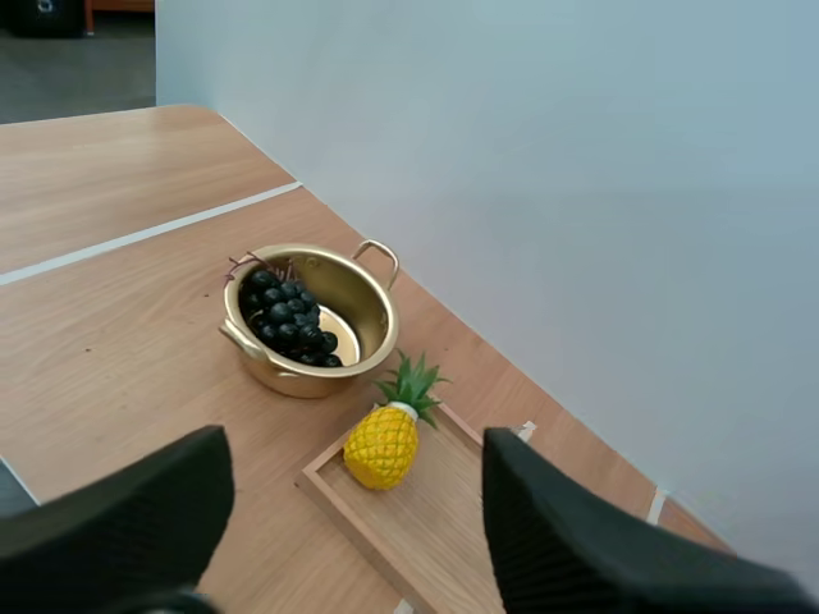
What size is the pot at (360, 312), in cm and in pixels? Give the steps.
True span ≈ 16.2 cm
Edge pixels: (225, 318), (397, 318)
Apparent span = 397 - 225 = 172 px
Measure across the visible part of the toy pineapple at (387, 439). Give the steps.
True span ≈ 11.6 cm
Edge pixels: (364, 485), (424, 367)
Apparent span = √((424 - 364)² + (485 - 367)²) = 132 px
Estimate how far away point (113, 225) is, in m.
0.528
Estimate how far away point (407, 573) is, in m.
0.381
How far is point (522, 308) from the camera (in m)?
0.584
